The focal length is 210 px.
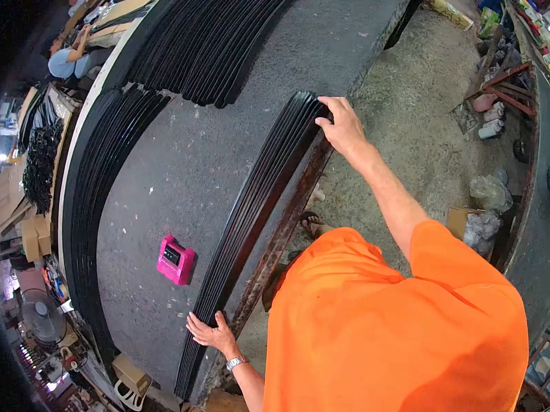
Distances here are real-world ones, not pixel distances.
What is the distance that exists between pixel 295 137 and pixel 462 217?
1.23 metres

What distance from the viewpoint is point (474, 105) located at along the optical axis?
941 mm

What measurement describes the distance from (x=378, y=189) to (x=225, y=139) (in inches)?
14.37

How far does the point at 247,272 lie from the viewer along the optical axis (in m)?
0.50

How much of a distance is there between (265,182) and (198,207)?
192 millimetres

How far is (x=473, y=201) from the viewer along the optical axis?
1019 millimetres

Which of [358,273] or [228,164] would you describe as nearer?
[358,273]

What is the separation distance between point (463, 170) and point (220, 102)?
156.3cm

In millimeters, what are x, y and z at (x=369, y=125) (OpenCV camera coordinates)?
(577, -517, 1166)

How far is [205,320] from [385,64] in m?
1.72

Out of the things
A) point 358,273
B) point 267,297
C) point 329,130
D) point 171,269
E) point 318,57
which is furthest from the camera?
point 267,297

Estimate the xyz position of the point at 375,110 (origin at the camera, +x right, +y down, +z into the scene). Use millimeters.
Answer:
(622, -625, 1150)

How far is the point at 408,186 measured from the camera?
114.9cm

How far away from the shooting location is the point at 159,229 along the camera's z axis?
546mm

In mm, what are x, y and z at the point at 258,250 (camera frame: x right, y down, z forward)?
(-39, 104, 491)

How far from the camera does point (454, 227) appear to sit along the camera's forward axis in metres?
0.99

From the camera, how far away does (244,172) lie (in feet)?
1.58

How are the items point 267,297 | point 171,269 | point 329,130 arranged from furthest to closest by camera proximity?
point 267,297 > point 171,269 > point 329,130

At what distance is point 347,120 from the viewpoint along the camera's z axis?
35.6 cm

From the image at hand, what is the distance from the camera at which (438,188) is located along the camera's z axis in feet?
3.67

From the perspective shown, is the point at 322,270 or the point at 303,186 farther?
the point at 303,186

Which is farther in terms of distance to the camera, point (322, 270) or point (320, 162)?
point (320, 162)

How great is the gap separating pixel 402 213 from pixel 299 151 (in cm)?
24.9
